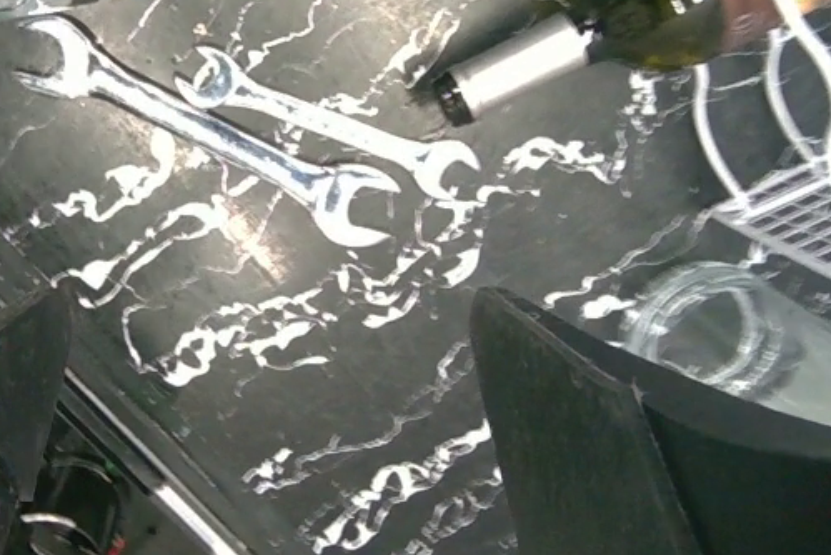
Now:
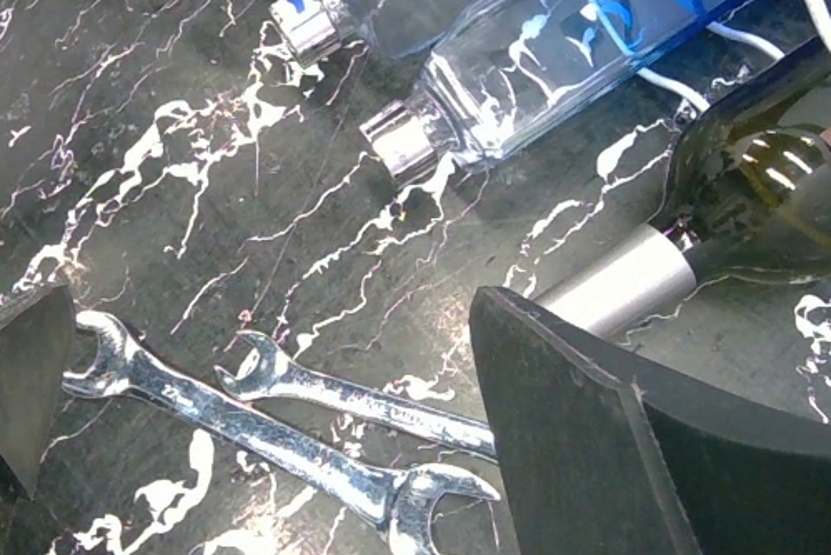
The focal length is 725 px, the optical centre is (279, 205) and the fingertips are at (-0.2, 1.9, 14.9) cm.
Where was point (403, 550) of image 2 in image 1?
[325, 221]
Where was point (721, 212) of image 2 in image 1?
[622, 12]
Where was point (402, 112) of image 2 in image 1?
out of view
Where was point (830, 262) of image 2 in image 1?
[678, 67]
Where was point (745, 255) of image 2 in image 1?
[626, 52]
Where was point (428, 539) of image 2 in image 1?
[344, 214]
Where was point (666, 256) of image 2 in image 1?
[573, 45]
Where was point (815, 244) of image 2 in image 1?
[676, 56]
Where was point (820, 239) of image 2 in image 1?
[681, 53]
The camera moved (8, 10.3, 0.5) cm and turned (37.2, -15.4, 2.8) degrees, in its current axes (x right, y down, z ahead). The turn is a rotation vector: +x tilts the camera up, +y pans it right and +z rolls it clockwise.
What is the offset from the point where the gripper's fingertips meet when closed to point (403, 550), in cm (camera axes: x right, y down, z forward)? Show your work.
Match in image 1: (325, 221)
Lens distortion: small
With the camera's turn undone = (325, 221) rotated by (-37.2, 15.4, -2.8) degrees = (597, 797)
Shift in y = 797 - 550 = 247 px
Pixels from centre = 797 - 205 = 592 px
Depth = (focal length × move down - pixels from centre × move ahead) / shift = (725 × 10.3 - 592 × 0.5) / 247 = (7467.5 - 296) / 247 = 7171.5 / 247 = 29.0 cm
Right of the camera = (x - centre x) × depth / focal length = (403 - 279) × 29.0 / 725 = 5.0 cm
Down from the camera = (y - centre y) × depth / focal length = (550 - 205) × 29.0 / 725 = 13.8 cm
Offset = (right, down, depth) - fingertips = (5.0, 13.8, 29.0) - (-0.2, 1.9, 14.9) = (5.2, 11.9, 14.1) cm
Between the fingers? no
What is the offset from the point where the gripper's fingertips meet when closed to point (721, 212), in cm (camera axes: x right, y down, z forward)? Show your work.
Match in image 1: (622, 12)
Lens distortion: small
With the camera's turn undone = (622, 12) rotated by (-37.2, 15.4, -2.8) degrees = (928, 488)
Shift in y = 488 - 212 = 276 px
Pixels from centre = 488 - 205 = 283 px
Depth = (focal length × move down - pixels from centre × move ahead) / shift = (725 × 10.3 - 283 × 0.5) / 276 = (7467.5 - 141.5) / 276 = 7326 / 276 = 26.5 cm
Right of the camera ≈ 16.3 cm
Down from the camera ≈ 0.2 cm
Offset = (right, down, depth) - fingertips = (16.3, 0.2, 26.5) - (-0.2, 1.9, 14.9) = (16.5, -1.7, 11.6) cm
Between the fingers? no
